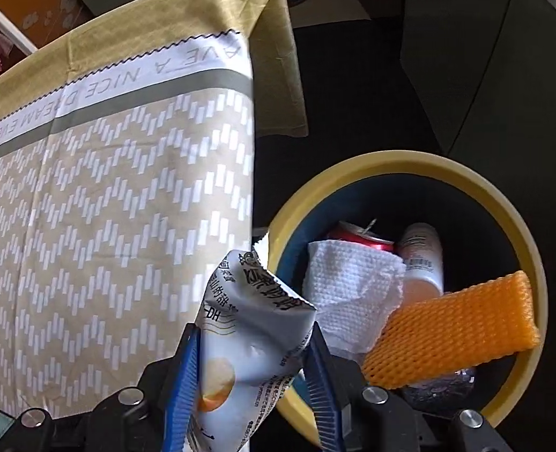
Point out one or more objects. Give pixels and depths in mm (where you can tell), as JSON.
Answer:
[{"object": "white paper towel", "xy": [351, 276], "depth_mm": 259}, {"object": "red can", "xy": [357, 231], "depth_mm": 277}, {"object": "orange foam net", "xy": [454, 330]}, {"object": "yellow-rimmed trash bin", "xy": [518, 244], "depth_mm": 211}, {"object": "bottle", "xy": [421, 250], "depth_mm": 269}, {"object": "crumpled white snack wrapper", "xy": [250, 330], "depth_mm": 110}]

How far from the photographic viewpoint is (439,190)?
250 mm

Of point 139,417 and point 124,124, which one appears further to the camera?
point 124,124

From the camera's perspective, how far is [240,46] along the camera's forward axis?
0.858 ft

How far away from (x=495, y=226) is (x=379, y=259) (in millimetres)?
105

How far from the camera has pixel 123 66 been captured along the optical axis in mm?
278

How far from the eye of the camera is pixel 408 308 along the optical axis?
0.244m

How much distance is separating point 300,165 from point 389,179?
732mm

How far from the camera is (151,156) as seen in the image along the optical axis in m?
0.229

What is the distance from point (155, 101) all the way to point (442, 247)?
0.291 meters

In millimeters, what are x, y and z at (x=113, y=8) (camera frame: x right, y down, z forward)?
(-861, -1238, 1368)

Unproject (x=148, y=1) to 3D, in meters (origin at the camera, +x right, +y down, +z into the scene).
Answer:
(-0.131, -0.247, 0.276)

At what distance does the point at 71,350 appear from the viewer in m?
0.190

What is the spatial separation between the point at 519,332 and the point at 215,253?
0.197 metres

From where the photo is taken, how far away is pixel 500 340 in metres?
0.160

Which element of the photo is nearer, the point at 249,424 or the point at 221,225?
the point at 249,424

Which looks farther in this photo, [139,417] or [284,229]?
[284,229]

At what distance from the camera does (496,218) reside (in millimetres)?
225
